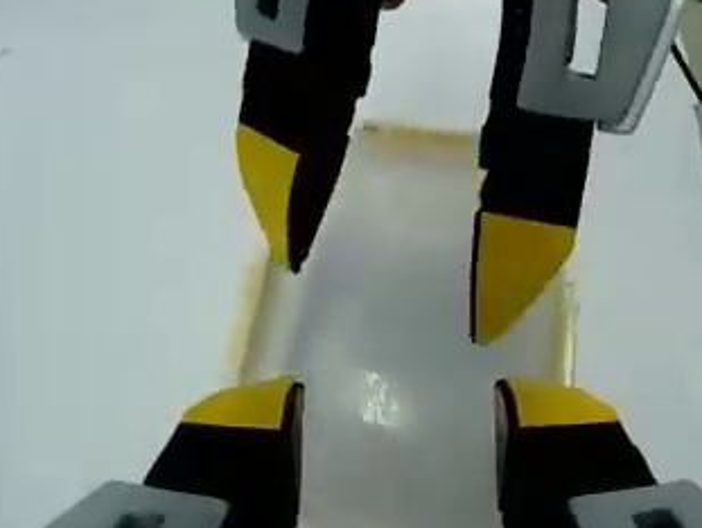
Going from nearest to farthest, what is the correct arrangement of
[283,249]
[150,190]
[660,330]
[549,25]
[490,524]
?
[549,25] < [283,249] < [490,524] < [660,330] < [150,190]

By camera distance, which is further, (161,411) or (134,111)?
(134,111)

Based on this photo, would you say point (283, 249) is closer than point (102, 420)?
Yes

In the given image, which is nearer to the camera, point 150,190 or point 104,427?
point 104,427

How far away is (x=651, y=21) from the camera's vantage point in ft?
0.201

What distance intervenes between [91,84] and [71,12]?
0.136 metres

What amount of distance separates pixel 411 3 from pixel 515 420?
0.329 m

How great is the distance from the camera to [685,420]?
196mm

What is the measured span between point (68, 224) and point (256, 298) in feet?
0.474

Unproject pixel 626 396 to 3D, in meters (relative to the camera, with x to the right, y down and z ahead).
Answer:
(0.133, 0.074, 0.207)

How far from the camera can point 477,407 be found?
21.6cm

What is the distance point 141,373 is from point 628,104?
24.8cm

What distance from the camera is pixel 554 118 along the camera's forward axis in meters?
0.082

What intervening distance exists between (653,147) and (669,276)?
9.2 centimetres

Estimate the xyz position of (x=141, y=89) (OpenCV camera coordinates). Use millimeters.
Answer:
(-161, -120, 315)

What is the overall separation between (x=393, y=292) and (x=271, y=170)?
0.132 meters

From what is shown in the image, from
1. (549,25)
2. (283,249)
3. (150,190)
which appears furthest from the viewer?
(150,190)

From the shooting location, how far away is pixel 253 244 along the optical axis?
259 millimetres

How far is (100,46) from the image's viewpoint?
13.54 inches

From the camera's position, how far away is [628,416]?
203 millimetres

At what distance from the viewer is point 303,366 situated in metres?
0.232

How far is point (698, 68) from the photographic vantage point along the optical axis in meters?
1.216

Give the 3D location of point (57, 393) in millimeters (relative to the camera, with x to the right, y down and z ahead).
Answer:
(-171, 84, 235)
